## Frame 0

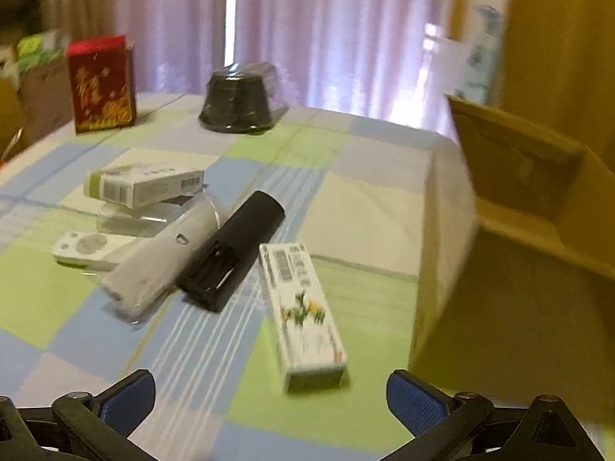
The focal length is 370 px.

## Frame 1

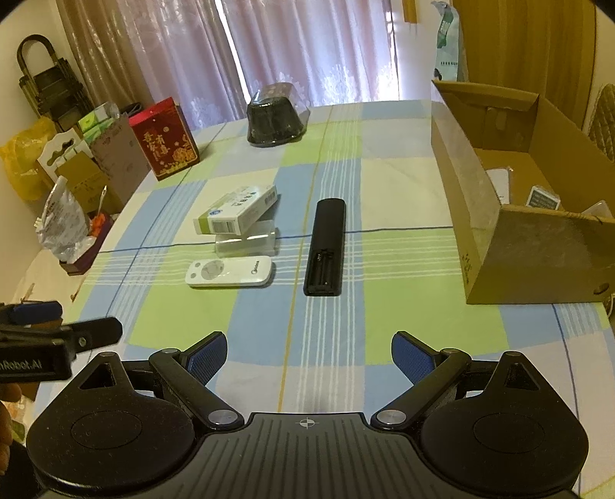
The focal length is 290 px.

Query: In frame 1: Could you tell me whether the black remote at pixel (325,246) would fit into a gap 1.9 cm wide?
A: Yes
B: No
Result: B
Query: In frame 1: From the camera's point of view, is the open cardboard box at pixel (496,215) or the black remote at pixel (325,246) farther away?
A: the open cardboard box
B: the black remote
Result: B
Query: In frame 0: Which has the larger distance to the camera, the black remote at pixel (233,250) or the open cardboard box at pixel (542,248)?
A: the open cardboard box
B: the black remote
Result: B
